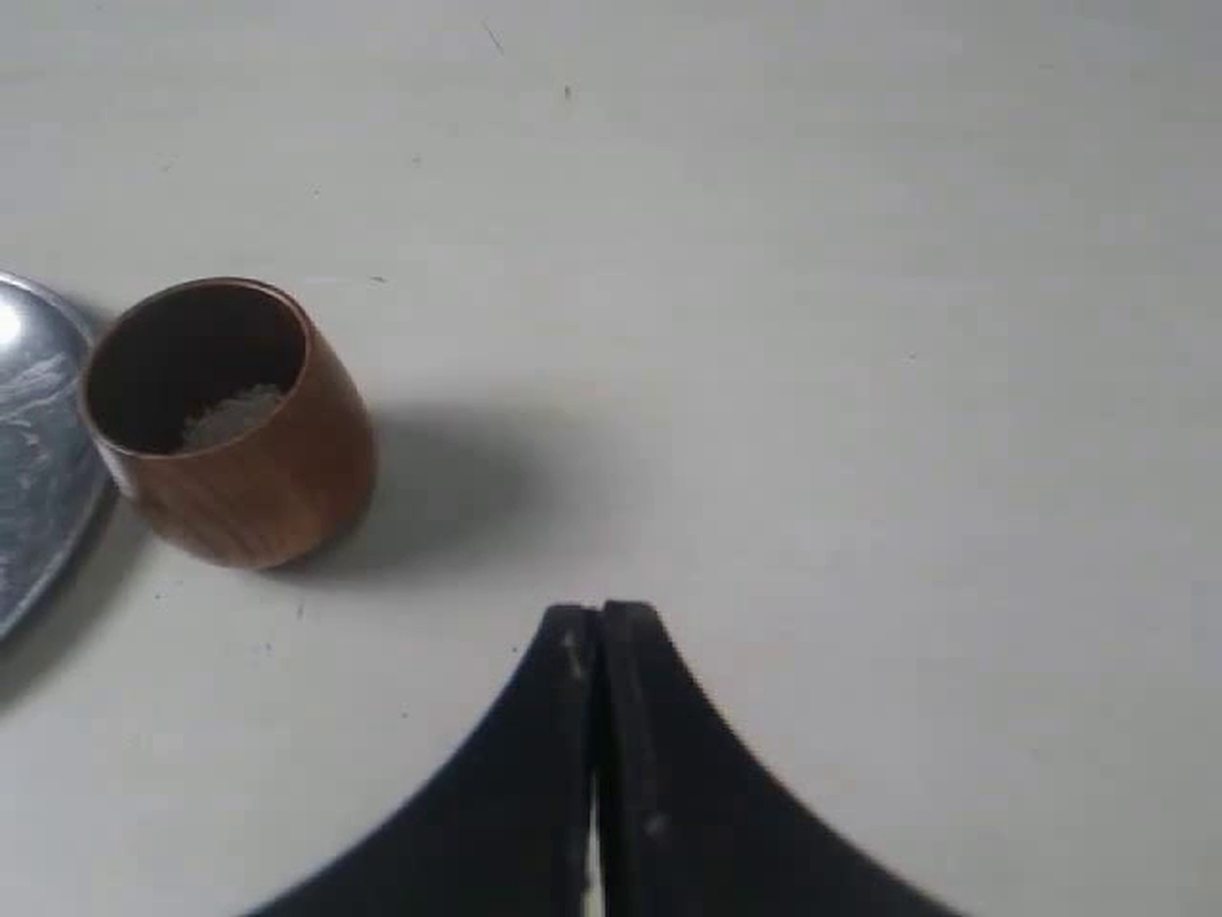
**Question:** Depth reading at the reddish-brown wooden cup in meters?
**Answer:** It's about 0.273 m away.

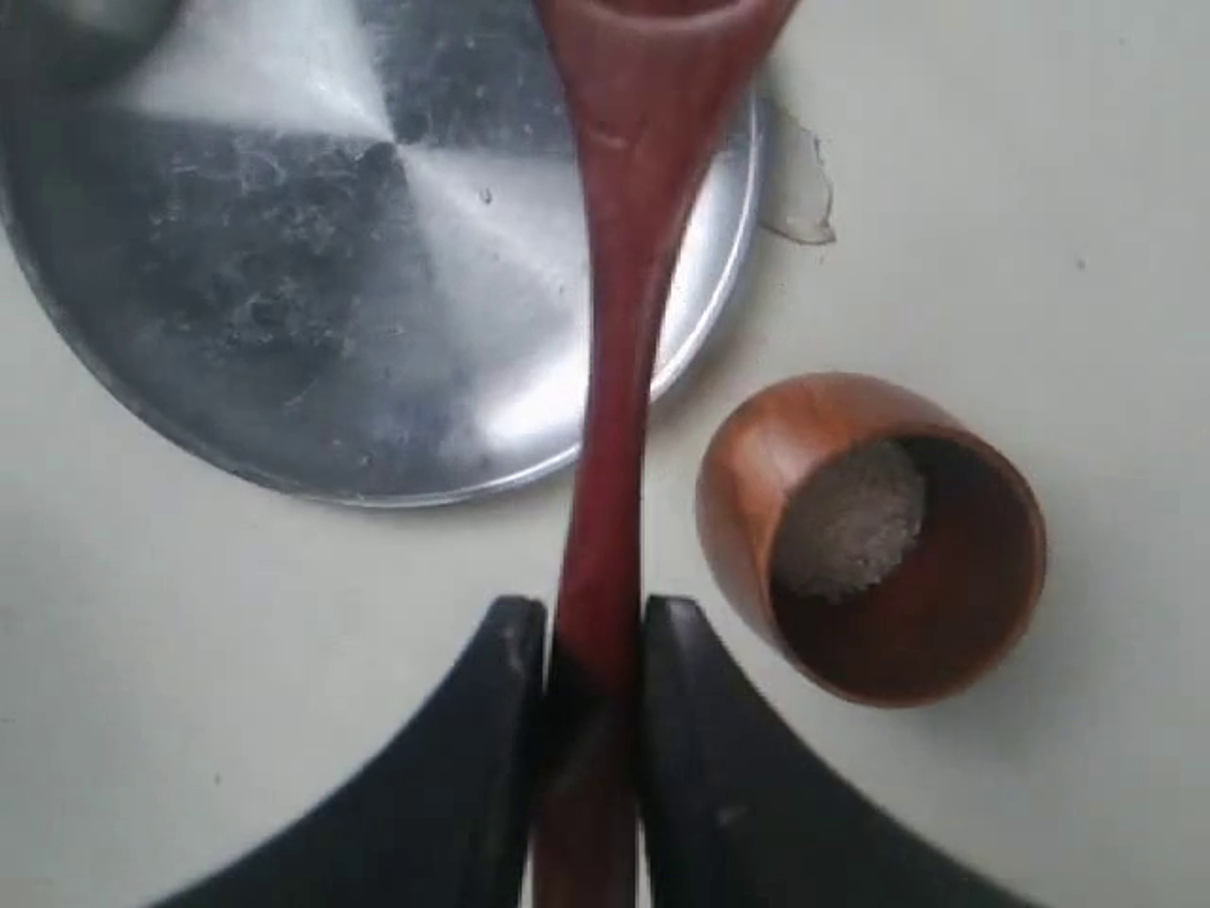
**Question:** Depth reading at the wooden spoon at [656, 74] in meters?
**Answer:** It's about 0.094 m away.

